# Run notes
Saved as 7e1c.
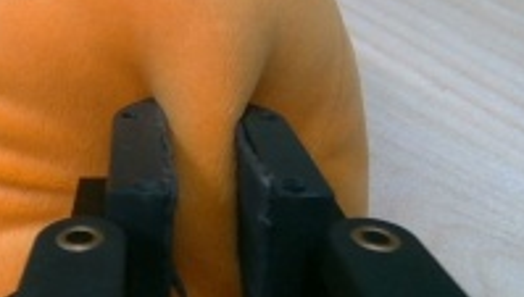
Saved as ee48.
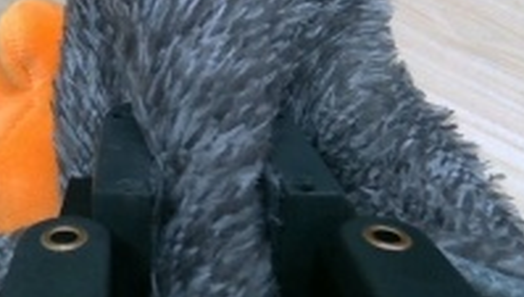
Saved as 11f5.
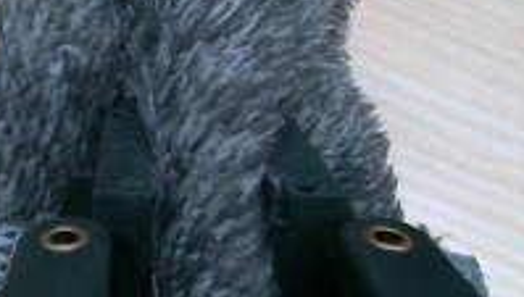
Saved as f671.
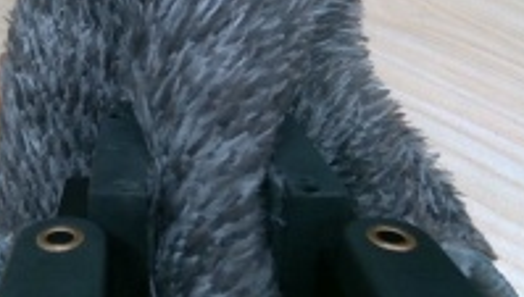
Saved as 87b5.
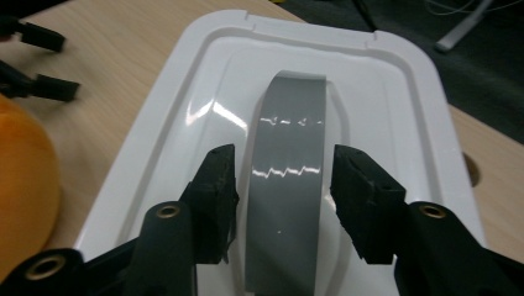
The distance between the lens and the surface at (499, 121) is 1.183m.
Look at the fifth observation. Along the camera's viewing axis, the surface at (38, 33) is 0.316m out.
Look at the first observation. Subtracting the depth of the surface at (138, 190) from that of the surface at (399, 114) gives 0.120m.
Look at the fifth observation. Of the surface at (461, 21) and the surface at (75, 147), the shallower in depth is the surface at (75, 147).
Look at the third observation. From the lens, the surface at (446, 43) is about 0.296m away.
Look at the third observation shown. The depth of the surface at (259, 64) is 0.084m.
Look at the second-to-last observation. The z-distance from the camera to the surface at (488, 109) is 0.281m.
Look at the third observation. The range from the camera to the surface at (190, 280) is 0.077m.
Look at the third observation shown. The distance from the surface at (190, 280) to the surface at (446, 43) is 0.249m.
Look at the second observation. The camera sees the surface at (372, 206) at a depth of 0.099m.
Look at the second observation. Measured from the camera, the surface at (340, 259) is 0.073m away.
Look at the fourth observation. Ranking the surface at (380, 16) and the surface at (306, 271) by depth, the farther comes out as the surface at (380, 16).
